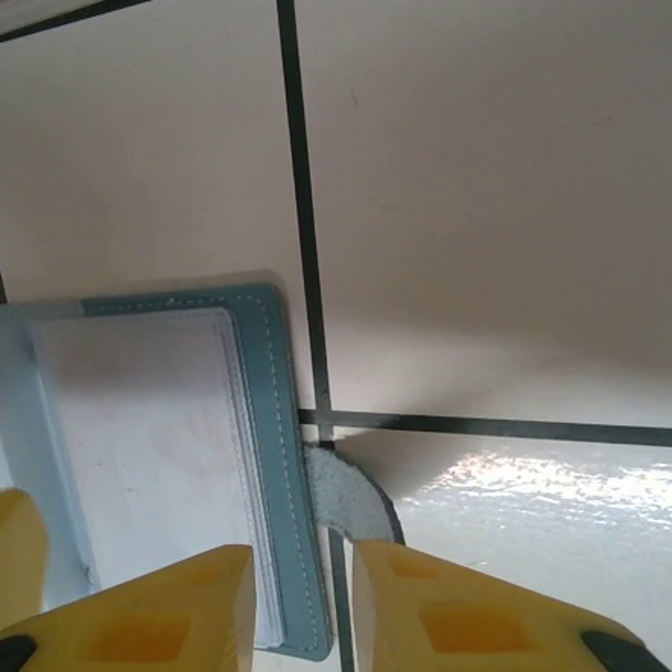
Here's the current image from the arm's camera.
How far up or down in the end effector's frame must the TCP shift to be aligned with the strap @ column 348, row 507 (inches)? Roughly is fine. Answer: Down 1 inch.
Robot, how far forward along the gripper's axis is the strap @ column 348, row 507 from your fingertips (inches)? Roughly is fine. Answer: 2 inches.
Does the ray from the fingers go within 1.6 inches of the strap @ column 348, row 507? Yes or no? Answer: Yes.
